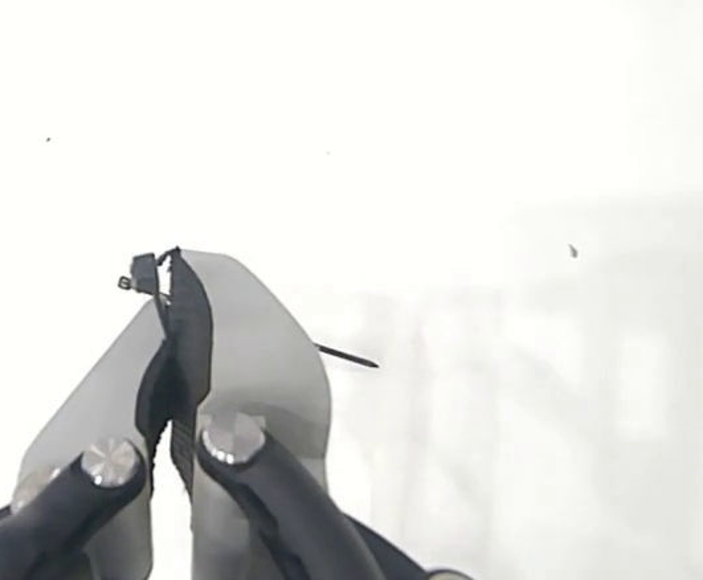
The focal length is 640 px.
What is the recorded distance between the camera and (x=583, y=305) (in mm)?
221

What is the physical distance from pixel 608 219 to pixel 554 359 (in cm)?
4.8

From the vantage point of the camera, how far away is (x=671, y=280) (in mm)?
216

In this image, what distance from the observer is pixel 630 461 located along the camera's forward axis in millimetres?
212

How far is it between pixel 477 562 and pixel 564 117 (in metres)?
0.152

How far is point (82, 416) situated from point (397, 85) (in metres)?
0.196

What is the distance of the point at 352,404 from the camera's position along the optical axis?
0.765ft

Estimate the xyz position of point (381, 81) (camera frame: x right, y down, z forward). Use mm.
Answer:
(9, -80, 246)

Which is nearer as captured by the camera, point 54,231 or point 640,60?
point 640,60

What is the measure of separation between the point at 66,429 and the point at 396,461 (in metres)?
0.162

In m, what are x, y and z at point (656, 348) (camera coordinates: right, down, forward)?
(0.087, 0.019, 0.215)

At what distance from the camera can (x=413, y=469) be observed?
0.739ft

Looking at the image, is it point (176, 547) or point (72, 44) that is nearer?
point (176, 547)

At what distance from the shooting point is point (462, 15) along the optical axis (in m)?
0.241

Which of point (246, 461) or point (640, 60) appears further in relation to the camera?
point (640, 60)

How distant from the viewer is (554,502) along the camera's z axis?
21.4 cm

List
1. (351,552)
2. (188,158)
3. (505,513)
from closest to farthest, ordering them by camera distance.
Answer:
(351,552) → (505,513) → (188,158)

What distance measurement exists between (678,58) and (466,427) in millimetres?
132

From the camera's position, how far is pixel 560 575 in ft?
0.693

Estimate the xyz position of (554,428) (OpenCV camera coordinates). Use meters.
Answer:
(0.061, 0.046, 0.218)

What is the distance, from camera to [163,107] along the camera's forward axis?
0.271 metres

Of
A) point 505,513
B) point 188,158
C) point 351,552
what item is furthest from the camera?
point 188,158

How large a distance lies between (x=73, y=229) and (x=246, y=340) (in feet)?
0.730
